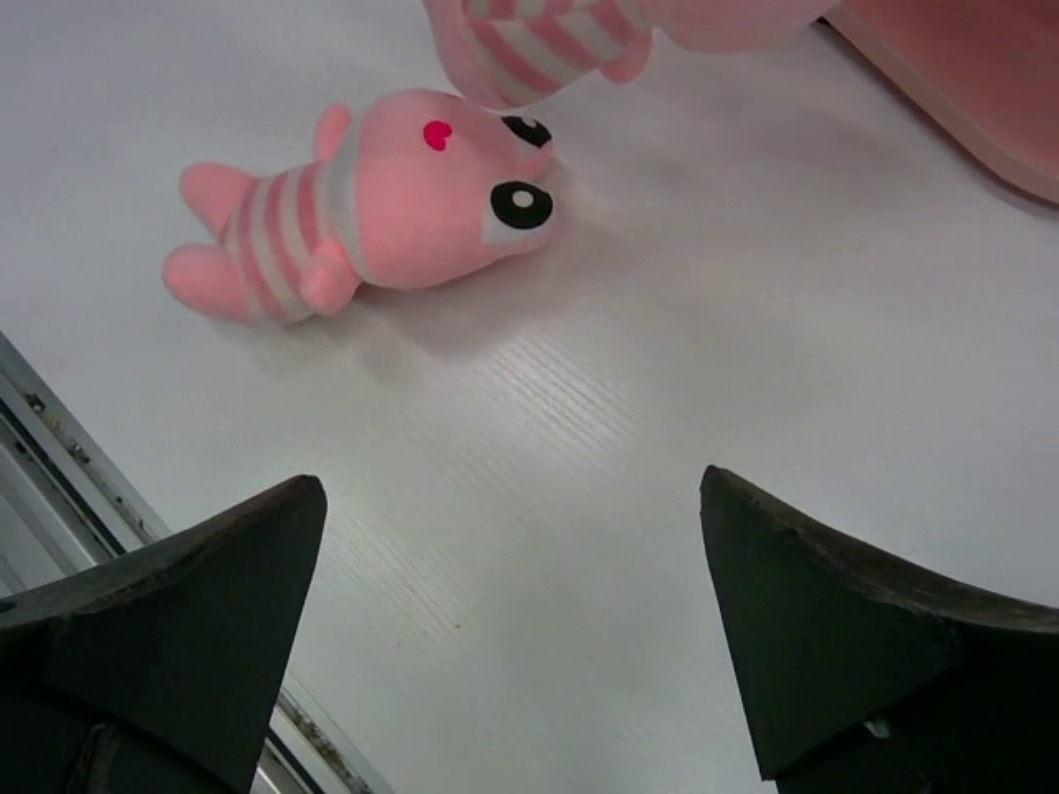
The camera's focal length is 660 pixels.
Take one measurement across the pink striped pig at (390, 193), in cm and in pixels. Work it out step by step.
True span ≈ 19.7 cm
Opposite edges: (169, 255), (551, 148)
Apparent span = √((551 - 169)² + (255 - 148)²) = 397 px
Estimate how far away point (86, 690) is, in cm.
7.1
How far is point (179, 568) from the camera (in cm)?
9.0
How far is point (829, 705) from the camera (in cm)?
8.5
